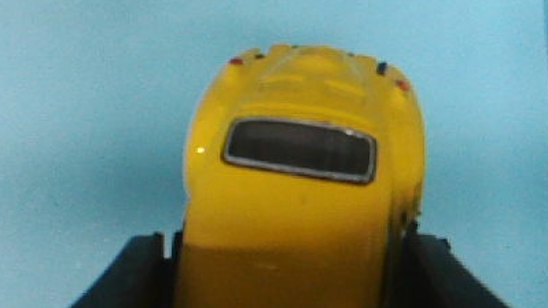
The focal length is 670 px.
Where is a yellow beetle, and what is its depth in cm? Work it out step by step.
Position in the image: (305, 145)
Edge pixels: (180, 257), (389, 287)
Apparent span = √((389 - 180)² + (287 - 257)²) = 211 px
Real span ≈ 3.4 cm
Depth = focal length · real span / apparent span = 670 · 3.4 / 211 = 10.8 cm
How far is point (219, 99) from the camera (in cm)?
12.6
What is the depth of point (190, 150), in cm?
12.2
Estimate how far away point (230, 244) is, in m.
0.109
